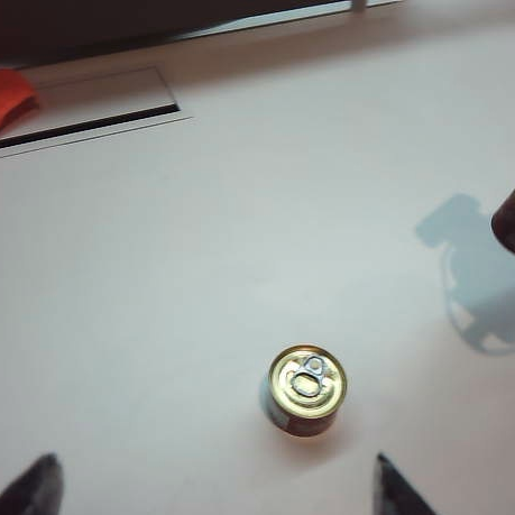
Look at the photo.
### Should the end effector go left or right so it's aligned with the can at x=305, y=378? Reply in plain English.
To reach the can at x=305, y=378, the hand has to go right.

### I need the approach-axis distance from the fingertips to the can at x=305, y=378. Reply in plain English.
The along-axis distance from the fingertips to the can at x=305, y=378 works out to 0.19 m.

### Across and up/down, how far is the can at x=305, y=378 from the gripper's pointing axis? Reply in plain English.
Aligning the claw with the can at x=305, y=378 in the end effector's frame takes 0.03 m to the right and 0.14 m down.

